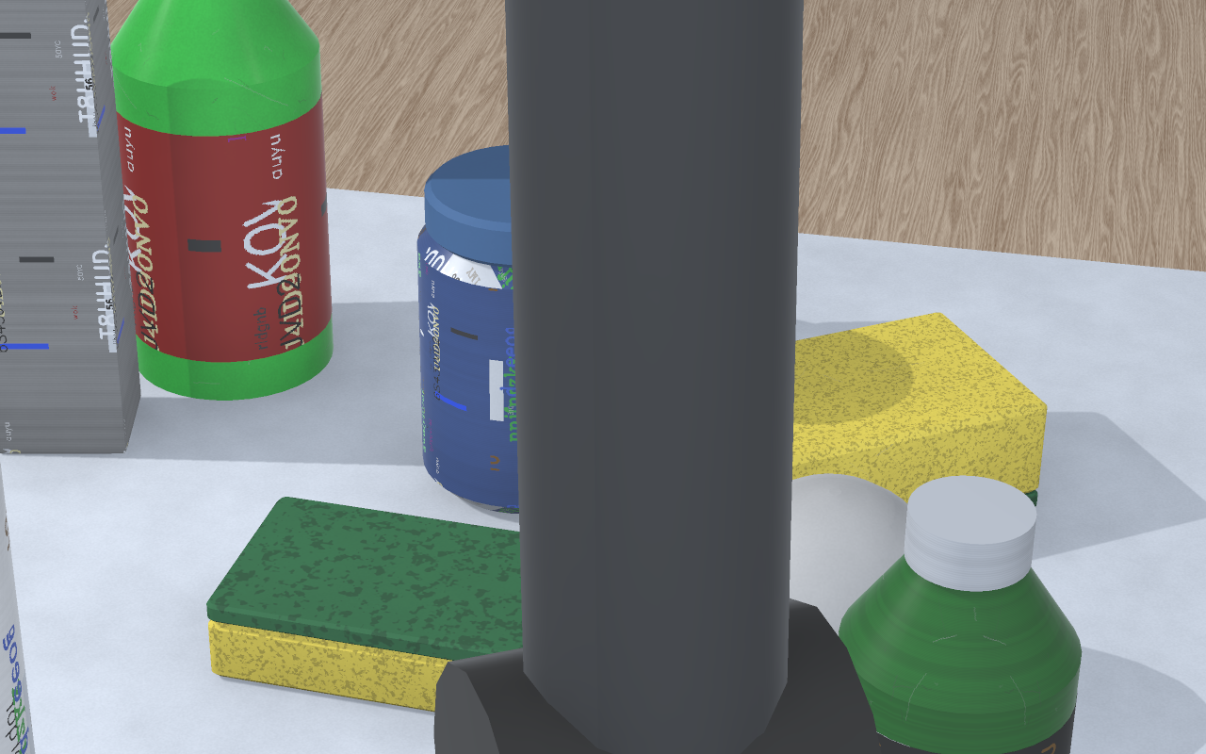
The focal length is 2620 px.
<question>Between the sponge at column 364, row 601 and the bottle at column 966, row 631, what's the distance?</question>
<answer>Just about 208 mm.</answer>
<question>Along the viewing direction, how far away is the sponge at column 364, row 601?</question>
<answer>Close to 749 mm.</answer>
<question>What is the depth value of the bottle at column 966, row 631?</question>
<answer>608 mm.</answer>
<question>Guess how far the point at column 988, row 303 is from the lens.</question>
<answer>It's 968 mm away.</answer>
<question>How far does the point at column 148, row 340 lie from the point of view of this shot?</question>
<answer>Around 901 mm.</answer>
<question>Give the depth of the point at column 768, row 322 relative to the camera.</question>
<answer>409 mm or so.</answer>
